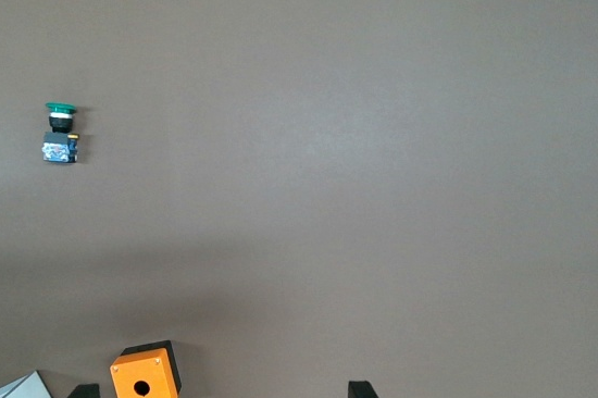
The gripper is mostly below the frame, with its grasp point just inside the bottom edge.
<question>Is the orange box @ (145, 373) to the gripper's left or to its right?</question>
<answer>Left.</answer>
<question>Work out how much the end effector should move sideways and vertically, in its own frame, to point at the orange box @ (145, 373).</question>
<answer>Left by 131 mm and down by 171 mm.</answer>
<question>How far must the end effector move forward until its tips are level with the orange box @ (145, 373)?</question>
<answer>~387 mm.</answer>
